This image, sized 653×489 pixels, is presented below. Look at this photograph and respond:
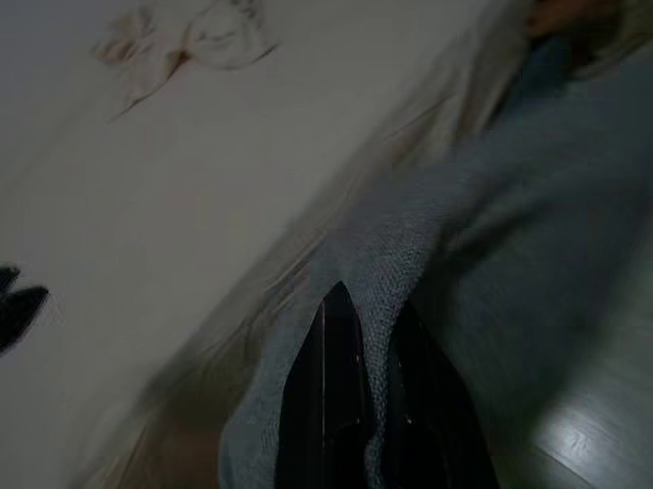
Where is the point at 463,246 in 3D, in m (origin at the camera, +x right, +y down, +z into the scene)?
(0.035, 0.002, 0.105)

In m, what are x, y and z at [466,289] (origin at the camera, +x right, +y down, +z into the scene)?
(0.038, 0.014, 0.112)

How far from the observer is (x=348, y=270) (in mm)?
96

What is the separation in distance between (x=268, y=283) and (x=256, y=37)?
0.521 meters

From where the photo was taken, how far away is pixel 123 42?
3.252 ft

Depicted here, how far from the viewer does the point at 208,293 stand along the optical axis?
0.519 meters

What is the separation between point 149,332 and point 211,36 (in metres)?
0.618

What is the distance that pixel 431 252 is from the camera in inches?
3.55

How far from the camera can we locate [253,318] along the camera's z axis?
1.677ft

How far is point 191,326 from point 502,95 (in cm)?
62.1

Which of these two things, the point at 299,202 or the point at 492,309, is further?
the point at 299,202

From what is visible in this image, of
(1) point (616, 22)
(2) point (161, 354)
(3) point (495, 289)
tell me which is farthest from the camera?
(1) point (616, 22)

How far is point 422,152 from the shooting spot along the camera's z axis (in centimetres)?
60.0

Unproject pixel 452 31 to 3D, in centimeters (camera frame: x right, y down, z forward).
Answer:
(17.9, -29.2, 58.3)

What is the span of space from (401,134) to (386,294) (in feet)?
1.705

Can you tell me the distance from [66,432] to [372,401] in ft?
1.849

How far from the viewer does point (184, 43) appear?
882 millimetres

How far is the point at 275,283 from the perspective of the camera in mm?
523

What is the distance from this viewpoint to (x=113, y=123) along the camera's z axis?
0.882 m

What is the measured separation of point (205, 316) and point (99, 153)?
0.529 metres

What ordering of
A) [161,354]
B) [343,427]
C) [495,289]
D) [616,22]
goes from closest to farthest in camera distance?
[343,427], [495,289], [161,354], [616,22]

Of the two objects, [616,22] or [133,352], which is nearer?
[133,352]
